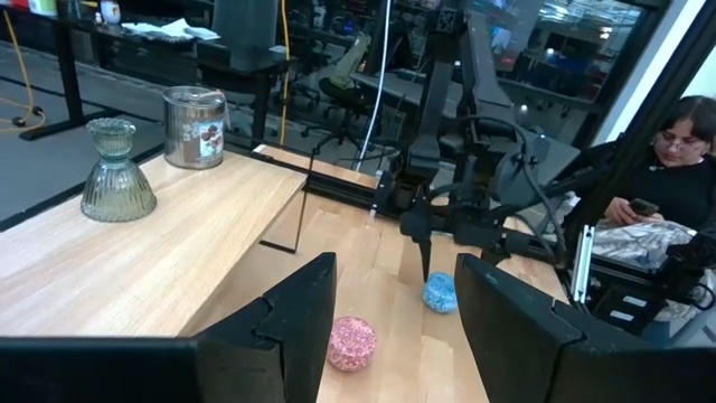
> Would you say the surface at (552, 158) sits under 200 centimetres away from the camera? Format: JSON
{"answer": true}
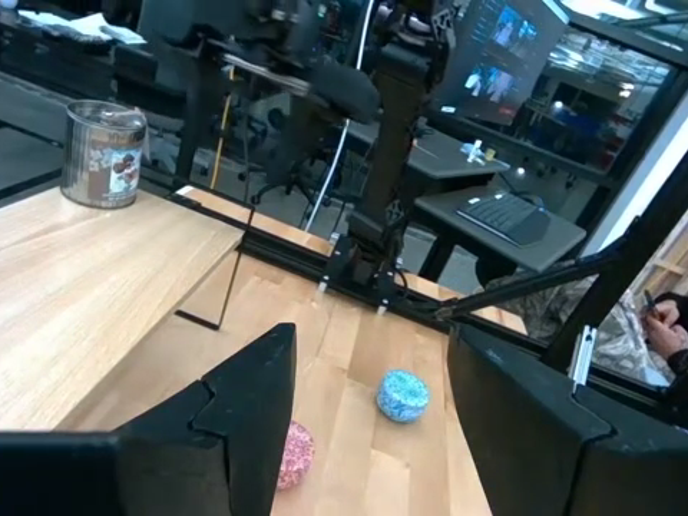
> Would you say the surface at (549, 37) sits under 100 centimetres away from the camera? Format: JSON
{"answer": false}
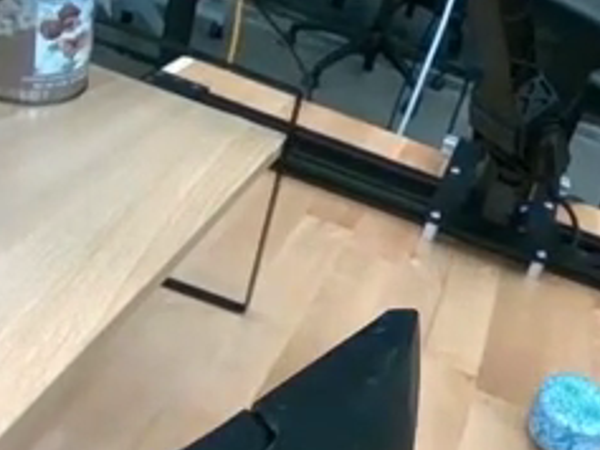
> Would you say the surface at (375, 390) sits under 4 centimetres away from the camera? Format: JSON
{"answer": false}
